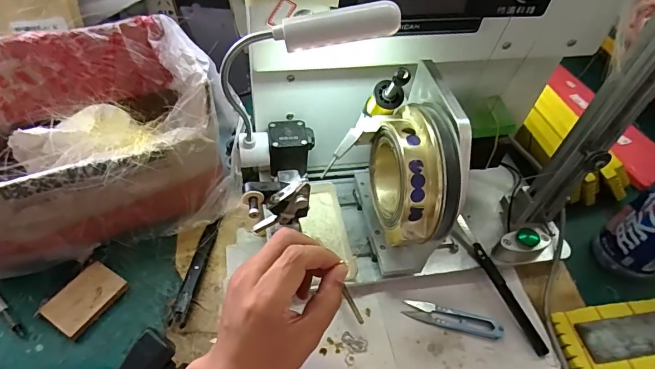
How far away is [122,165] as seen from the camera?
384 millimetres

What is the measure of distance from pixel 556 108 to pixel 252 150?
0.43m

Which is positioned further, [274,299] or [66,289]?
[66,289]

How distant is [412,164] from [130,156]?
0.872ft

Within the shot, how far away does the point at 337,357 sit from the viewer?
39.8 centimetres

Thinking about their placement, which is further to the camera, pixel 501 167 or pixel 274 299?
pixel 501 167

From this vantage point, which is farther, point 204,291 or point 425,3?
point 425,3

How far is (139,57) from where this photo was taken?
0.47 meters

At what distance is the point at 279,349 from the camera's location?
299mm

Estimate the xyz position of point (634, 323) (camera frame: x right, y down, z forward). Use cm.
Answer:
(31.9, 14.5, 43.4)

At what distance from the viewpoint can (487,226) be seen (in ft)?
1.64

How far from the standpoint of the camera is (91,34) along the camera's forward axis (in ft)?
1.47

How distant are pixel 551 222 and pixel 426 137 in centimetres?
27.7

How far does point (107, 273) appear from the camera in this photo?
0.41m

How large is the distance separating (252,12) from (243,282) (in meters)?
0.21

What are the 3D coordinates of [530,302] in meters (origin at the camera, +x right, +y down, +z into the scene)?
(0.220, 0.129, 0.446)

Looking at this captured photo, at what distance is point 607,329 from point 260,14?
45.6cm

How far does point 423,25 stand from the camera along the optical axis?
1.212 ft

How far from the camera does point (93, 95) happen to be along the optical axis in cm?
45.5

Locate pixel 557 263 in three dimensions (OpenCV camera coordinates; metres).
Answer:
(0.260, 0.091, 0.472)

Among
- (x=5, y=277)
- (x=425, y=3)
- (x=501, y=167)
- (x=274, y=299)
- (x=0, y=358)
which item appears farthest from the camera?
(x=425, y=3)

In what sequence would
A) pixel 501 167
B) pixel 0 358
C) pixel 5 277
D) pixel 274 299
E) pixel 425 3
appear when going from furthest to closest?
pixel 425 3 → pixel 501 167 → pixel 5 277 → pixel 0 358 → pixel 274 299

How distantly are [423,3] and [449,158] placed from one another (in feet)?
1.29
